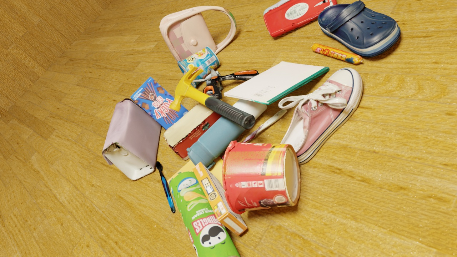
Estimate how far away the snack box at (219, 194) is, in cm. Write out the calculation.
Opposite edges: (196, 164), (239, 235)
Real size across the view: about 16.4 cm
Apparent size = sqrt((239 - 196)^2 + (235 - 164)^2) = 83 px
Focal length: about 330 px
Distance from the camera = focal length * real size / apparent size = 330 * 16.4 / 83 = 65.2 cm
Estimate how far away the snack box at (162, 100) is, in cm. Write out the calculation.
Opposite edges: (139, 86), (177, 120)
Real size across the view: about 14.8 cm
Apparent size = sqrt((177 - 139)^2 + (120 - 86)^2) = 51 px
Distance from the camera = focal length * real size / apparent size = 330 * 14.8 / 51 = 95.8 cm
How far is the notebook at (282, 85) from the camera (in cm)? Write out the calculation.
Opposite edges: (224, 94), (328, 67)
Real size across the view: about 25.4 cm
Apparent size = sqrt((328 - 224)^2 + (94 - 67)^2) = 107 px
Distance from the camera = focal length * real size / apparent size = 330 * 25.4 / 107 = 78.3 cm
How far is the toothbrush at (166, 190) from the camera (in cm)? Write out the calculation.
Opposite edges: (157, 161), (175, 212)
Real size across the view: about 13.7 cm
Apparent size = sqrt((175 - 157)^2 + (212 - 161)^2) = 54 px
Distance from the camera = focal length * real size / apparent size = 330 * 13.7 / 54 = 83.7 cm
